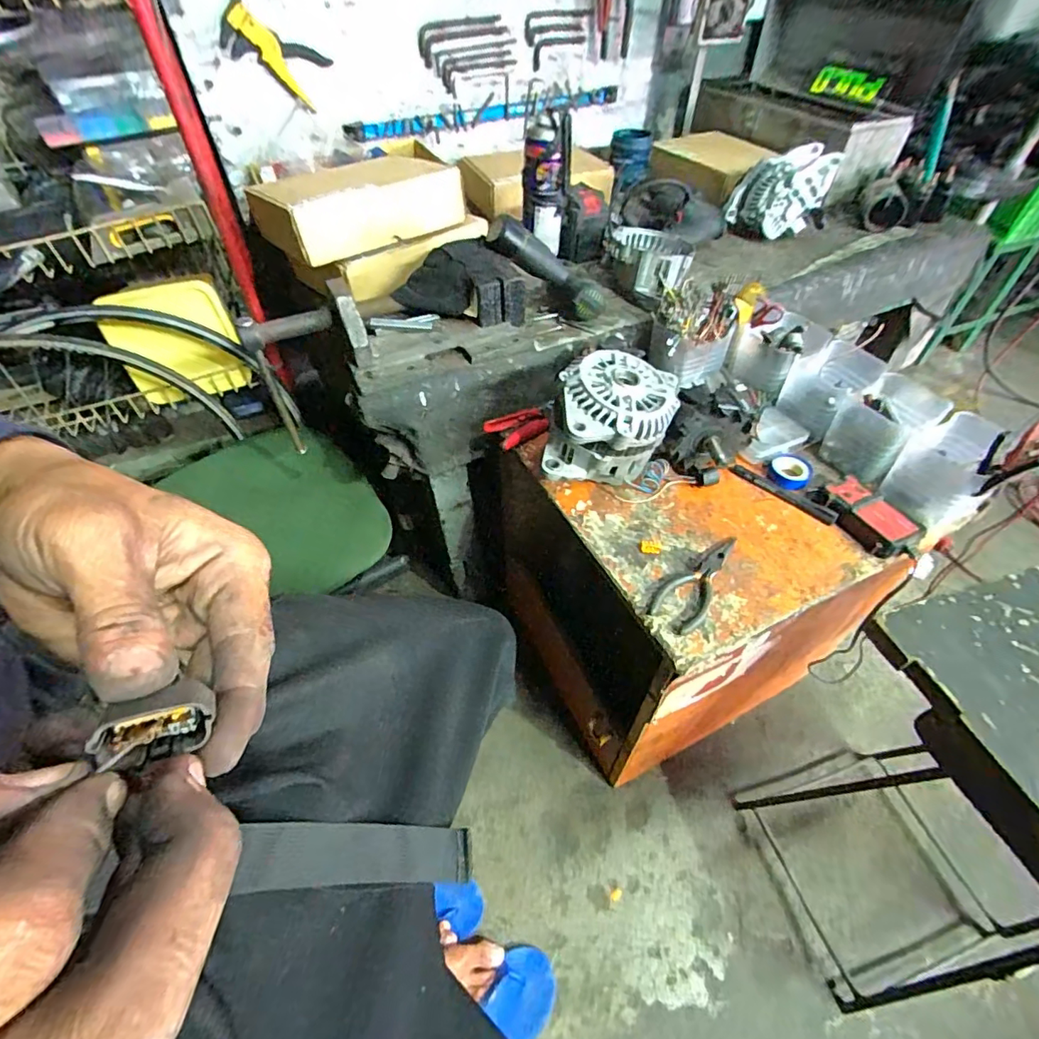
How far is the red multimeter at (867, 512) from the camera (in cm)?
60.4
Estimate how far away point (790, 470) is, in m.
0.658
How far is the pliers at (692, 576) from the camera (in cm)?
56.0
